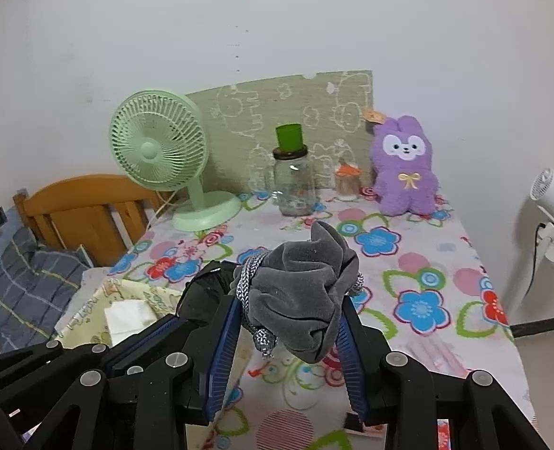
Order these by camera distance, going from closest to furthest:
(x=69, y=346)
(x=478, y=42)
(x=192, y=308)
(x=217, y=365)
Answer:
(x=217, y=365) < (x=192, y=308) < (x=69, y=346) < (x=478, y=42)

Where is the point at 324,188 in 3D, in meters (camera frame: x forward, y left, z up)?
(0.724, -0.120, 0.091)

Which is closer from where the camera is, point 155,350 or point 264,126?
point 155,350

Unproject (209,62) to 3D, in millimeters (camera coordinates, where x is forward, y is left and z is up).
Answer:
(618, 166, 392)

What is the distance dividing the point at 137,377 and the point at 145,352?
1.50 inches

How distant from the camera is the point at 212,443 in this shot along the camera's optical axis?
24.1 centimetres

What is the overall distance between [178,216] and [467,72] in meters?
0.77

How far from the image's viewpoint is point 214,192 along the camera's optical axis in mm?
768

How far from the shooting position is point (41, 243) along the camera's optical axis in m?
1.05

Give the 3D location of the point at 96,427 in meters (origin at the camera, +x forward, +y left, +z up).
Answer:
(0.047, 0.044, -0.048)

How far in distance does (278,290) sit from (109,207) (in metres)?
0.99

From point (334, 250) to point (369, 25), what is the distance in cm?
61.7

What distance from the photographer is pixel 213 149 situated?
74.1 centimetres

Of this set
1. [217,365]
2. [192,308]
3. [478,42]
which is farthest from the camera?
[478,42]

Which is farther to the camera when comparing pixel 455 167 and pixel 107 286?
pixel 455 167

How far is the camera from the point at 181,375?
72 mm

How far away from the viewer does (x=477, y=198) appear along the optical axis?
2.125ft

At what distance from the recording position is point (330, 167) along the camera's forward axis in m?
0.70

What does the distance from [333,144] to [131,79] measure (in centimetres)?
57.9

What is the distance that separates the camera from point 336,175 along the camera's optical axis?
623mm

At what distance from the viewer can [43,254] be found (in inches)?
37.24

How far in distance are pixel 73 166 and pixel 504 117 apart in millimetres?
1338

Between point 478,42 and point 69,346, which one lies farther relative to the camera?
point 478,42
